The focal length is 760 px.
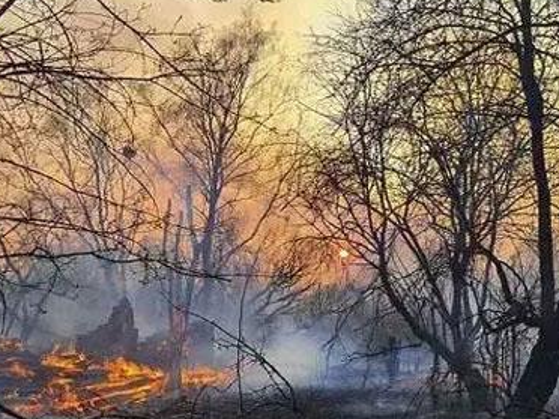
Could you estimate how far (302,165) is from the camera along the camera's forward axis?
11464mm

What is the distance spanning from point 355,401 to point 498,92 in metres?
6.77

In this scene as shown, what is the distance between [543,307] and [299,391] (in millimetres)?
9751

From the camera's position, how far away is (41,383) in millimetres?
21130

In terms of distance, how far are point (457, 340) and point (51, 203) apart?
9.42m

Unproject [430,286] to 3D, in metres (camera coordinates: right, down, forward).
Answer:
(2.21, 1.12, 11.09)

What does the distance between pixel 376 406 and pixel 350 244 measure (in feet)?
12.8

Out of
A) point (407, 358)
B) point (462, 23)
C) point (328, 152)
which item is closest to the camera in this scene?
point (462, 23)

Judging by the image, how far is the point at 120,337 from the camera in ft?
92.4

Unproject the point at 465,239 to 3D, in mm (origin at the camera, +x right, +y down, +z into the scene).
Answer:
(2810, 458, 11517)

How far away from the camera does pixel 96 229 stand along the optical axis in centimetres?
356

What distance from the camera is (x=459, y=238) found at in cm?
1084

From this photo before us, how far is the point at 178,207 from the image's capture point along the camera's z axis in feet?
98.1

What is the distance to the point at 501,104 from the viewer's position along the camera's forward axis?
884cm

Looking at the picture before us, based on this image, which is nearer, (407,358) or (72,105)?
(72,105)

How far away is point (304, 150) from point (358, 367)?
1934cm

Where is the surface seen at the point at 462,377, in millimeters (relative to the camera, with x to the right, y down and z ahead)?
(2264, 2089, 9378)

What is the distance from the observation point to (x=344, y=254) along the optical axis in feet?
42.1

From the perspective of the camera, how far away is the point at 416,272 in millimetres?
10985

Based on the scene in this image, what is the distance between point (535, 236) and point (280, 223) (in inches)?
512

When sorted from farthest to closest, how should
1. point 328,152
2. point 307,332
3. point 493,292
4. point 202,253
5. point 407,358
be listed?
point 307,332, point 407,358, point 202,253, point 493,292, point 328,152

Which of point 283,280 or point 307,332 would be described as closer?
point 283,280

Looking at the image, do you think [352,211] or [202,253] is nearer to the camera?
[352,211]
